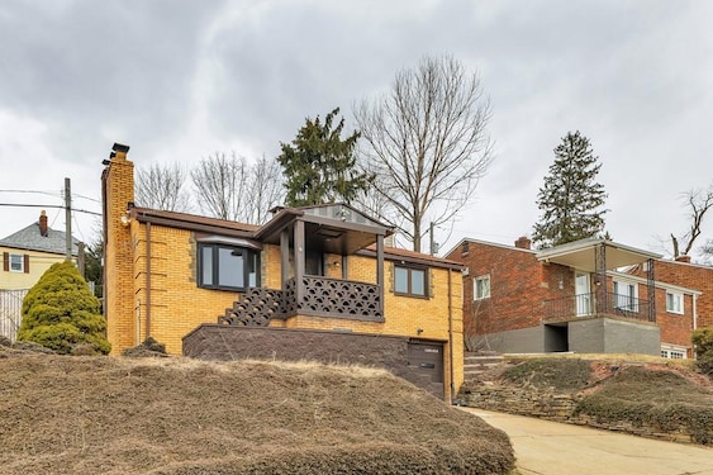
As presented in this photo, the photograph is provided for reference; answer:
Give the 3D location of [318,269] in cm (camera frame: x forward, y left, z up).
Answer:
(1996, 123, -102)

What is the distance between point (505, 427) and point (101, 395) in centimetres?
975

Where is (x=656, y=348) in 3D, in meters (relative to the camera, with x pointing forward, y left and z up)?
(25.31, -12.14, -4.51)

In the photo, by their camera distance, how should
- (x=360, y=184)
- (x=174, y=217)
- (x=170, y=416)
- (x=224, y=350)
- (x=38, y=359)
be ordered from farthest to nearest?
1. (x=360, y=184)
2. (x=174, y=217)
3. (x=224, y=350)
4. (x=38, y=359)
5. (x=170, y=416)

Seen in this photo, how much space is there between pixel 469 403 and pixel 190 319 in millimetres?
9400

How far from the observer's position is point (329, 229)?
18.4m

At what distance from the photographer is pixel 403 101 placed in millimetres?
29586

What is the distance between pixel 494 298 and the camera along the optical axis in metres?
27.6

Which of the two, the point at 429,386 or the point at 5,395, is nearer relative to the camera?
the point at 5,395

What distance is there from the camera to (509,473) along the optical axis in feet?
28.7

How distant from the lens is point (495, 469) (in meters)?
8.44

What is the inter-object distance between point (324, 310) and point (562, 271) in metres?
13.4

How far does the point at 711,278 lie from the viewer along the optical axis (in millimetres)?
33479

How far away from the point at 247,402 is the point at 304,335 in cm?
610

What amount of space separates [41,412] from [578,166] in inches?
1773

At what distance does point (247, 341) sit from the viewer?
13634 millimetres

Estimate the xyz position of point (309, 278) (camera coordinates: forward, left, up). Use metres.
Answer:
(17.49, 1.33, -1.15)

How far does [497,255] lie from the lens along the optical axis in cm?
2766

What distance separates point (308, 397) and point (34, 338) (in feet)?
22.8

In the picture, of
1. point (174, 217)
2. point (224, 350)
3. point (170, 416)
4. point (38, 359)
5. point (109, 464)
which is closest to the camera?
point (109, 464)

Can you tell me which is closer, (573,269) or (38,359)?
(38,359)

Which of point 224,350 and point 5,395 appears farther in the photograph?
point 224,350

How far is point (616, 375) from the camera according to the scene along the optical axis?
57.0 feet
